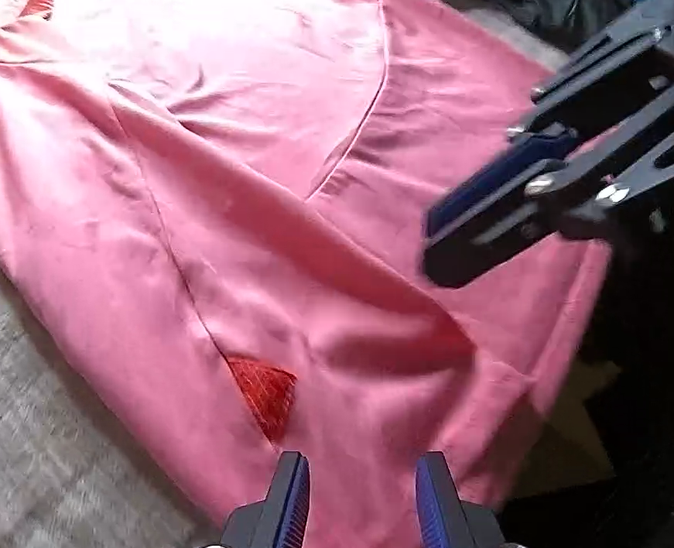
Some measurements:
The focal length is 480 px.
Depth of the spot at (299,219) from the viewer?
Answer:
18.1 centimeters.
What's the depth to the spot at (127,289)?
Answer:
15.6 centimeters.
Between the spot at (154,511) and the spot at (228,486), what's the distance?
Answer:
2.9 centimeters.
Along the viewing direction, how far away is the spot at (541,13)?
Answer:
34.6 centimeters.
